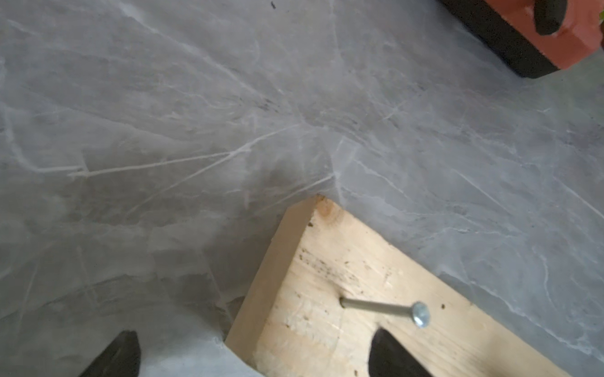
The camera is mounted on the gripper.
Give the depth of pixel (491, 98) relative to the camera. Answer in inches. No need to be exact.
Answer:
approximately 12 inches
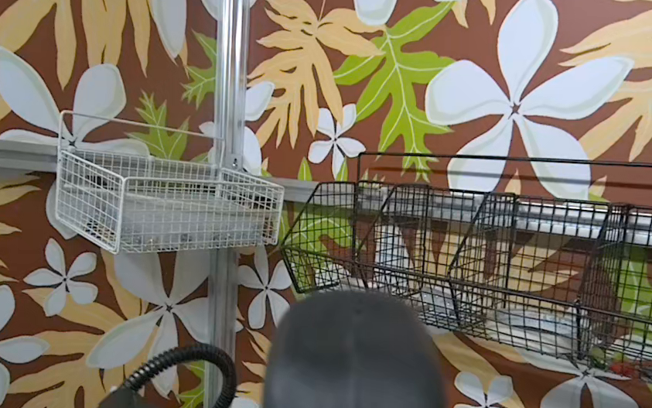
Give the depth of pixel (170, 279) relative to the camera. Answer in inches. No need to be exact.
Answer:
approximately 33 inches
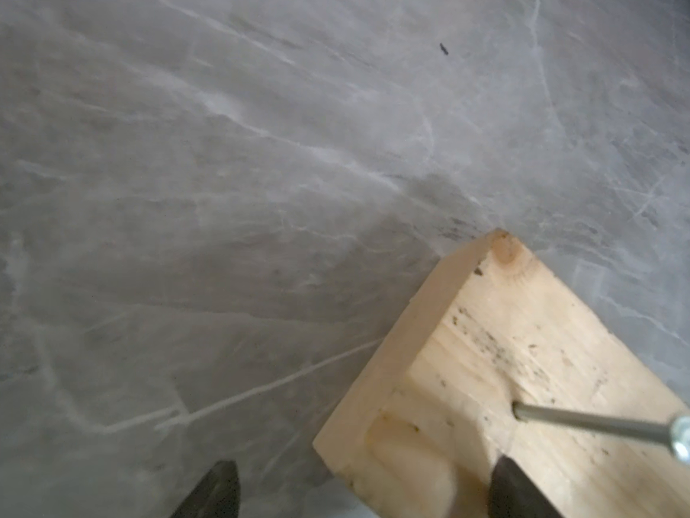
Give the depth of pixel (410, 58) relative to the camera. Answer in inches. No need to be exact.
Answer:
approximately 7 inches
